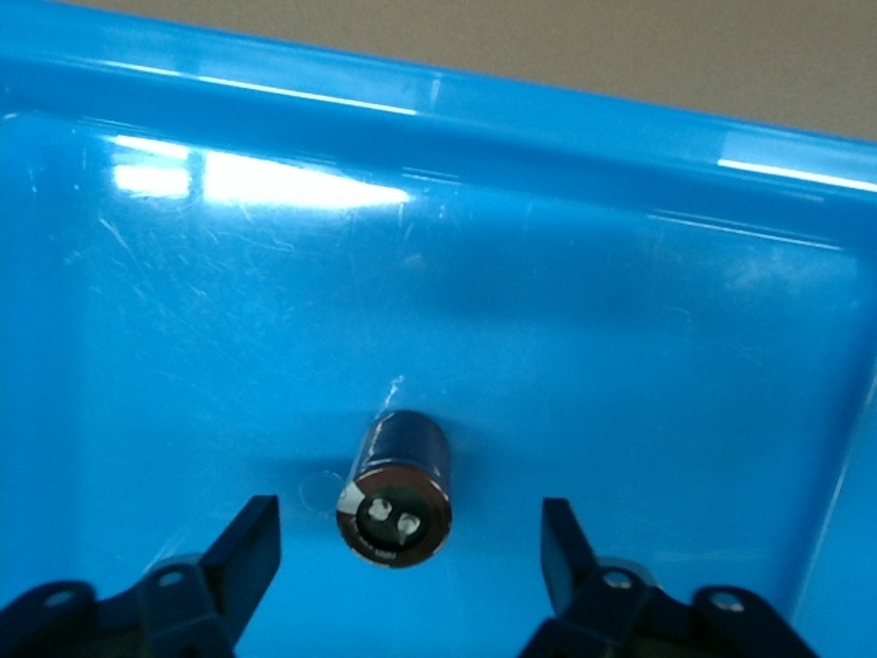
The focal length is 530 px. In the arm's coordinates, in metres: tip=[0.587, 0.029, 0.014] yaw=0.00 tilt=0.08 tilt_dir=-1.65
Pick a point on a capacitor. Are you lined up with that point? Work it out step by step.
Capacitor: pixel (398, 487)
Spot straight below the gripper: (409, 535)
Error right in the picture ≈ -0.001 m
Error up in the picture ≈ 0.026 m
Picture right, in the arm's axes = (cos(yaw), sin(yaw)) = (cos(0.00), sin(0.00)) = (1.000, 0.000)
Picture up, in the arm's axes = (-sin(yaw), cos(yaw)) = (0.000, 1.000)
Move = error right × picture right + error up × picture up = -0.001 × (1.000, 0.000) + 0.026 × (0.000, 1.000) = (-0.001, 0.026) m
Goal = tip + move = (0.587, 0.029) + (-0.001, 0.026) = (0.586, 0.055) m
Length of the move = √((-0.001)² + 0.026²) = 0.026 m
Lined up (within 0.02 m)? 0.026 ≥ 0.02, so no
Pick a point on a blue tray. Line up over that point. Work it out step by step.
Blue tray: pixel (658, 357)
Spot straight below the gripper: (409, 535)
Error right in the picture ≈ 0.081 m
Error up in the picture ≈ 0.051 m
Picture right, in the arm's axes = (cos(yaw), sin(yaw)) = (cos(0.00), sin(0.00)) = (1.000, 0.000)
Picture up, in the arm's axes = (-sin(yaw), cos(yaw)) = (0.000, 1.000)
Move = error right × picture right + error up × picture up = 0.081 × (1.000, 0.000) + 0.051 × (0.000, 1.000) = (0.081, 0.051) m
Goal = tip + move = (0.587, 0.029) + (0.081, 0.051) = (0.668, 0.080) m
Length of the move = √(0.081² + 0.051²) = 0.096 m
Already lined up (within 0.02 m)? 0.096 ≥ 0.02, so no
